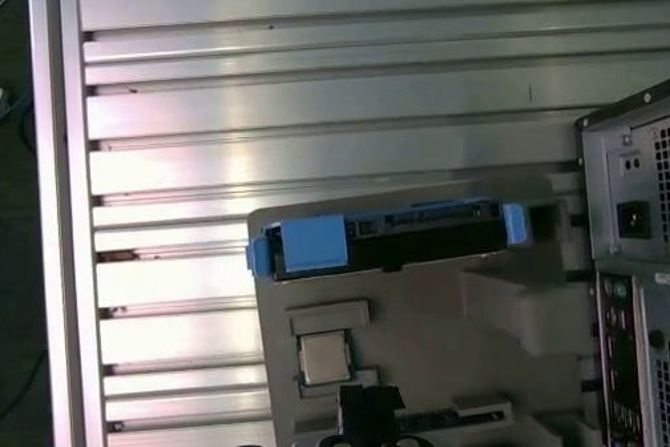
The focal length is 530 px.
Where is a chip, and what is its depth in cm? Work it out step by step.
Pixel: (325, 357)
Endpoints: (321, 332), (329, 385)
Size in the image = √((329 − 321)² + (385 − 332)²) = 54 px
Physical size ≈ 3.5 cm
Distance = focal length × physical size / size in the image = 530 × 3.5 / 54 = 34.4 cm
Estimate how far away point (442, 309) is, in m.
0.37
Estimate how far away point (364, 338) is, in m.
0.37
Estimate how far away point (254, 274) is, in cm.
21.1
